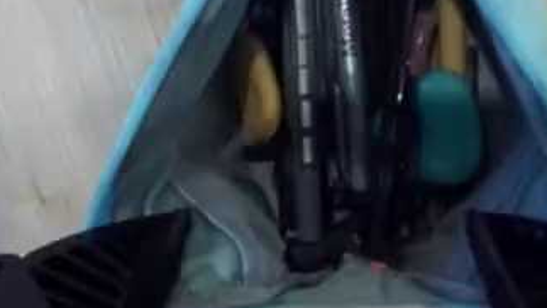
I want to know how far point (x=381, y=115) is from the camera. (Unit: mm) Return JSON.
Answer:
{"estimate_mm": 228}
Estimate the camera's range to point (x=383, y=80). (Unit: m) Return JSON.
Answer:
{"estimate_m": 0.226}
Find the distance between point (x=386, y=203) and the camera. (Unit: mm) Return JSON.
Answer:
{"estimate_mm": 232}
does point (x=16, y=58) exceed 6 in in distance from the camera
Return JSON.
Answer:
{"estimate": true}
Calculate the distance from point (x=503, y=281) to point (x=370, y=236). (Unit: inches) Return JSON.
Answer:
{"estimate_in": 3.8}
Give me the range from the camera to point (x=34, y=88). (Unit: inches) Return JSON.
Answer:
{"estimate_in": 11.0}
